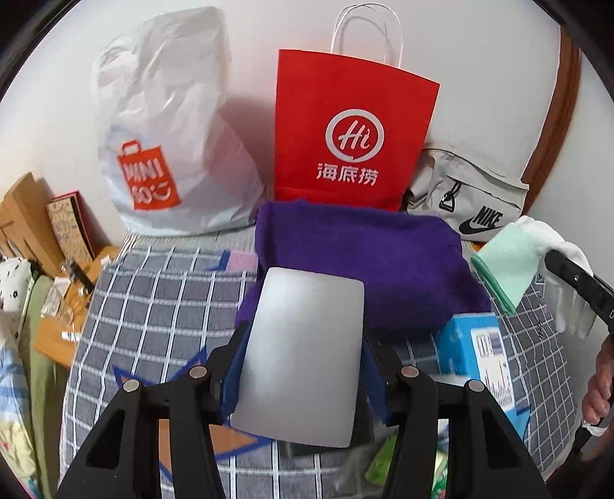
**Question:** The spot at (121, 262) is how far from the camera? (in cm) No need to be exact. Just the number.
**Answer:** 29

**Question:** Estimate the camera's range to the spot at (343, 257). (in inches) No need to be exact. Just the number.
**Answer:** 14

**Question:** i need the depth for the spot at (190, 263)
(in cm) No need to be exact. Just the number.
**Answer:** 31

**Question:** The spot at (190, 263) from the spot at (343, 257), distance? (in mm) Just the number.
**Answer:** 226

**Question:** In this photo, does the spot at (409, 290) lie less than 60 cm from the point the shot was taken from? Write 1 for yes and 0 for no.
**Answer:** 1

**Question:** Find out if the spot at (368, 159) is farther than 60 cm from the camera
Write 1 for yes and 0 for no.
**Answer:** 0

